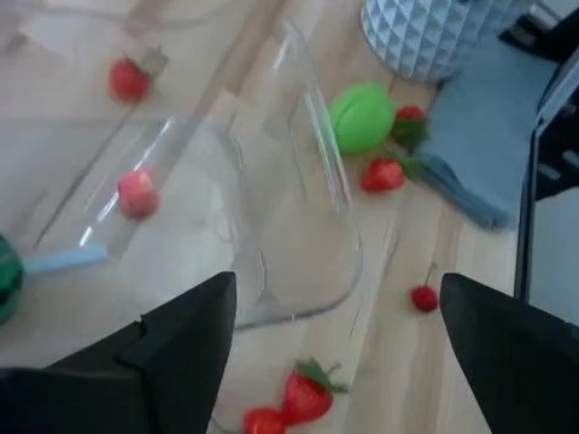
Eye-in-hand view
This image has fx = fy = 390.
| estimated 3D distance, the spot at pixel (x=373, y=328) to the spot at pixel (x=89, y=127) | 24.6 cm |
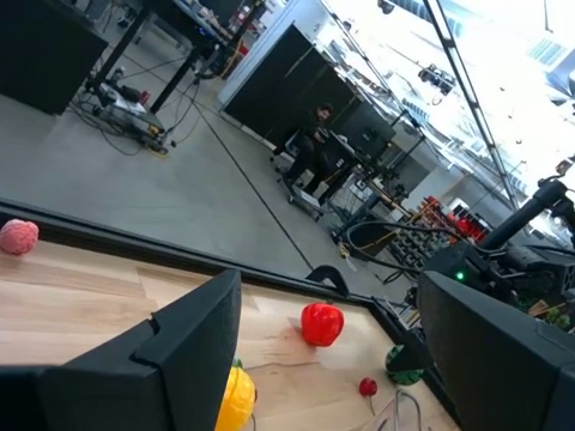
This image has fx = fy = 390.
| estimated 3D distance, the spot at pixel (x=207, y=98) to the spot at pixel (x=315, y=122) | 130.3 cm |
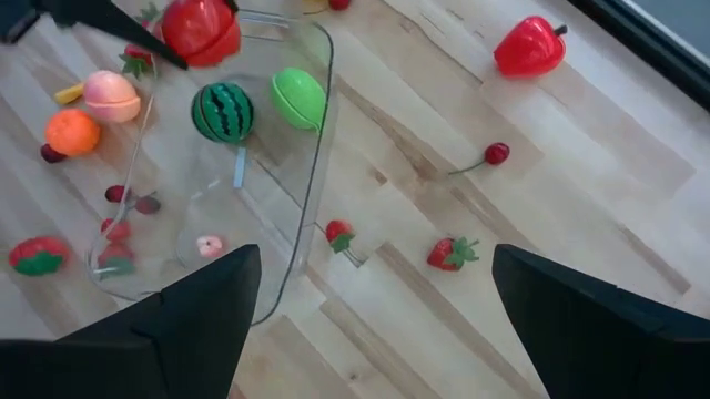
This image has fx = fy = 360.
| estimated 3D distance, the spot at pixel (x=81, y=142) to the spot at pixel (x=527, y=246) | 49.1 cm |
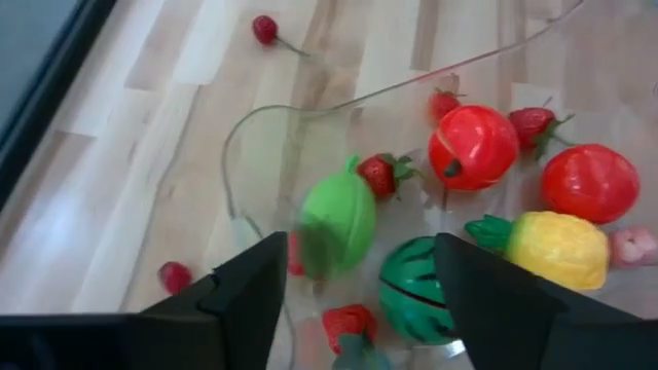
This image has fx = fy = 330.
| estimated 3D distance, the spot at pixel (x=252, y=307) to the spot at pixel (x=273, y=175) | 20.8 cm |
